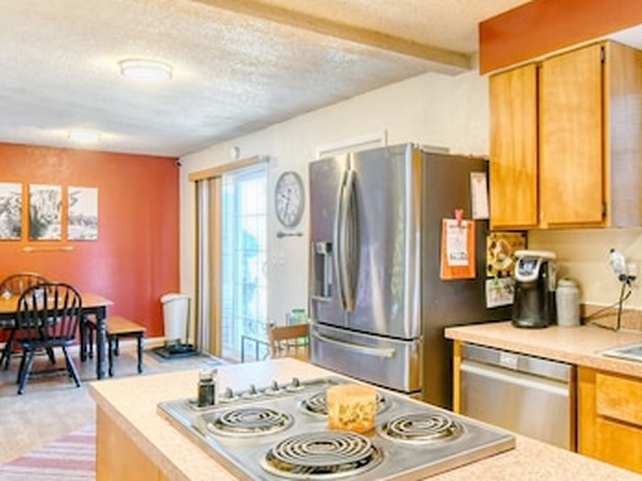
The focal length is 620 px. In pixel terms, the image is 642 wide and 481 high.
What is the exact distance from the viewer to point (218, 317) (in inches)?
266

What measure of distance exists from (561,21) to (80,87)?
3.12 meters

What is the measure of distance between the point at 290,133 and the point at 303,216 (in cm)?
78

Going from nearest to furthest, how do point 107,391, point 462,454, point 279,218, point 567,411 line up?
point 462,454, point 107,391, point 567,411, point 279,218

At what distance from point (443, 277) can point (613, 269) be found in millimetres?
772

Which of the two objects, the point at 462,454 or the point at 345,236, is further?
the point at 345,236

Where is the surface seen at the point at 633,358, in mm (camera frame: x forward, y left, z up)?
(2041, -1091, -415)

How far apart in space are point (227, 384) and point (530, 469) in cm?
100

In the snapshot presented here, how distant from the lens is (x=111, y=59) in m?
3.59

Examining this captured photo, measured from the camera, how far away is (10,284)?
6.78 m

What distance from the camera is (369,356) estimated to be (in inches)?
116

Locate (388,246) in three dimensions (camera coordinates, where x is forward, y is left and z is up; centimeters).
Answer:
(287, -32, -3)

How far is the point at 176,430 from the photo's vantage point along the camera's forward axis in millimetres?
1410

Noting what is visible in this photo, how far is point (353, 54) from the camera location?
10.6ft

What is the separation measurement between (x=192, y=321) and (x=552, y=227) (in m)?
5.39

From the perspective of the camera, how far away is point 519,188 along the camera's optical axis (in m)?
2.78

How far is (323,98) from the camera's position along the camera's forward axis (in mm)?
4428

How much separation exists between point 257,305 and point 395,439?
4.82 m

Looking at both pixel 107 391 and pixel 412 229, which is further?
pixel 412 229

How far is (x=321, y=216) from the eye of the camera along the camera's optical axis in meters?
3.37

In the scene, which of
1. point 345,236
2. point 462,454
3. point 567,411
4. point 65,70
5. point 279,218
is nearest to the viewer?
point 462,454

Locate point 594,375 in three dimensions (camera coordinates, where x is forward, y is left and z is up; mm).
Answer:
(2131, -989, -488)

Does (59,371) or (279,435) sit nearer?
(279,435)
